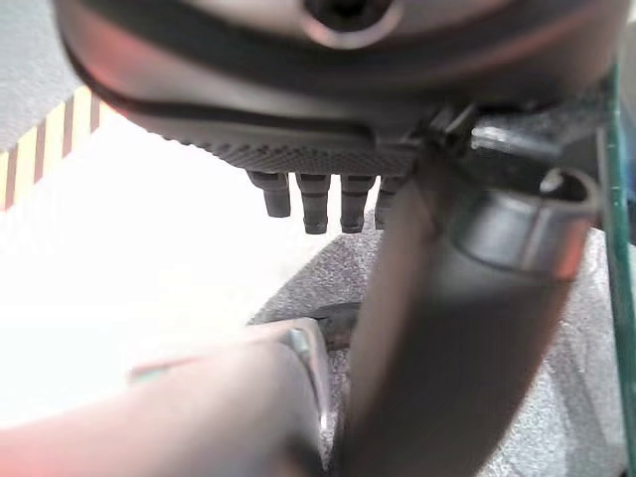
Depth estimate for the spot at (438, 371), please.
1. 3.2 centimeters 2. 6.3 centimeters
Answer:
2.
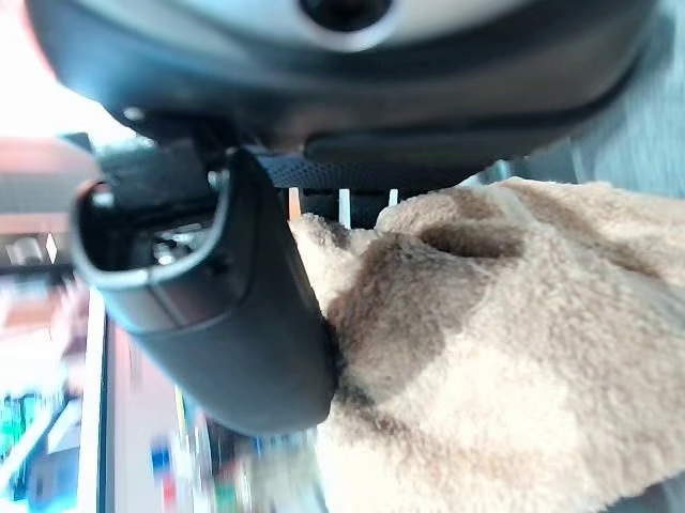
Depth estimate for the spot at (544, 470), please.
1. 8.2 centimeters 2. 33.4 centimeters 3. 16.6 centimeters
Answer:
1.
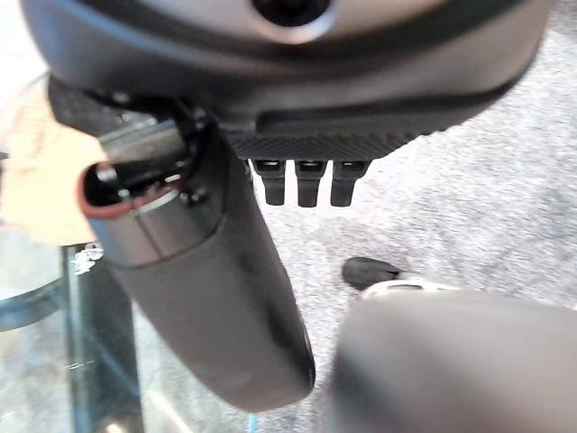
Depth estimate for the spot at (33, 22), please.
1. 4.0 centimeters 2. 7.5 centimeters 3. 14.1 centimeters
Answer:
1.
